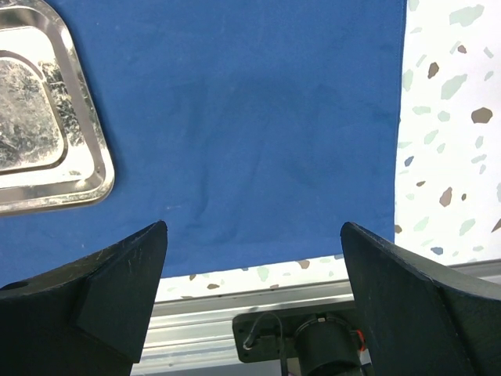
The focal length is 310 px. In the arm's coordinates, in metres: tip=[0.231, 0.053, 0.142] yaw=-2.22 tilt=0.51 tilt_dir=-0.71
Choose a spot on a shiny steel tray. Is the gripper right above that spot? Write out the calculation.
Shiny steel tray: at (56, 164)
Going straight down, the gripper lands at: (250, 159)
Offset right in the image ≈ -0.169 m
Offset up in the image ≈ -0.002 m
Image right, in the arm's axes = (cos(yaw), sin(yaw)) = (cos(-2.22), sin(-2.22)) = (-0.605, -0.797)
Image up, in the arm's axes = (-sin(yaw), cos(yaw)) = (0.797, -0.605)
Move = offset right * image right + offset up * image up = -0.169 * (-0.605, -0.797) + (-0.002) * (0.797, -0.605) = (0.101, 0.136) m
Goal = tip + move = (0.231, 0.053) + (0.101, 0.136) = (0.332, 0.189) m
Distance to move = sqrt(0.101^2 + 0.136^2) = 0.169 m
Lined up (within 0.02 m)? 0.169 >= 0.02, so no
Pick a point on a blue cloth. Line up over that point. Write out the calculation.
Blue cloth: at (249, 113)
Going straight down, the gripper lands at: (250, 159)
Offset right in the image ≈ -0.001 m
Offset up in the image ≈ 0.041 m
Image right, in the arm's axes = (cos(yaw), sin(yaw)) = (cos(-2.22), sin(-2.22)) = (-0.605, -0.797)
Image up, in the arm's axes = (-sin(yaw), cos(yaw)) = (0.797, -0.605)
Move = offset right * image right + offset up * image up = -0.001 * (-0.605, -0.797) + 0.041 * (0.797, -0.605) = (0.033, -0.024) m
Goal = tip + move = (0.231, 0.053) + (0.033, -0.024) = (0.264, 0.029) m
Distance to move = sqrt(0.033^2 + (-0.024)^2) = 0.041 m
Lined up to begin with (within 0.02 m)? 0.041 >= 0.02, so no
